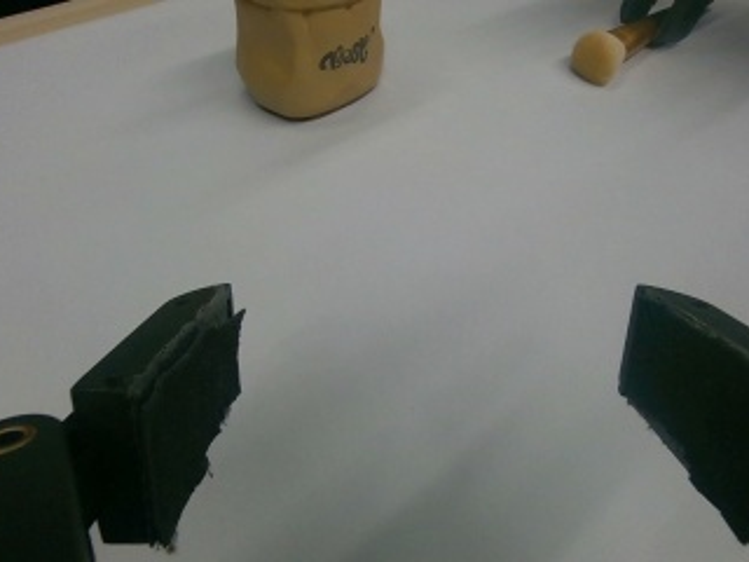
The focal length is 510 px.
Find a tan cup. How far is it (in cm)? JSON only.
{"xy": [307, 40], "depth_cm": 25.2}
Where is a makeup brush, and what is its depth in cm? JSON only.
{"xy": [605, 48], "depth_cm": 31.0}
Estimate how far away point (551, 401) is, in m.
0.185
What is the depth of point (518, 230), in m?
0.239
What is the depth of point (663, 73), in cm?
33.3
